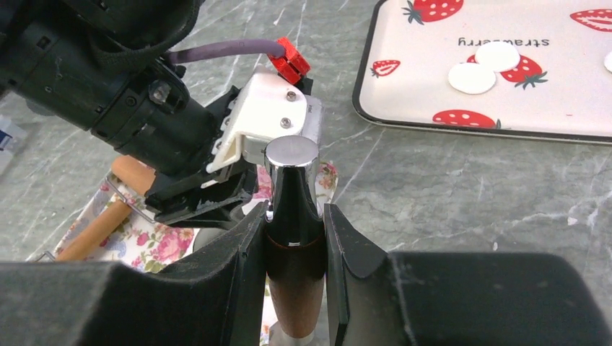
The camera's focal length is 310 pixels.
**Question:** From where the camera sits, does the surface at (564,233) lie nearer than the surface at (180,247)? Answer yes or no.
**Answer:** Yes.

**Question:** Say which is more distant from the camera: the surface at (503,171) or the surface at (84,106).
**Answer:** The surface at (503,171).

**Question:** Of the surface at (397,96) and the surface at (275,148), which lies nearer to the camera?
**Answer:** The surface at (275,148).

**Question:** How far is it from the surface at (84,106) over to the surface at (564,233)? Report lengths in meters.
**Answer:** Approximately 0.387 m.

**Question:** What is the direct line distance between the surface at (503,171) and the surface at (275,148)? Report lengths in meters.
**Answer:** Approximately 0.309 m.

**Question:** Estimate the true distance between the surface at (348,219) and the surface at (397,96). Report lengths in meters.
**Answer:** Approximately 0.175 m.

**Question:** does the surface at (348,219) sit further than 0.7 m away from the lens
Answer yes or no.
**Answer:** No.

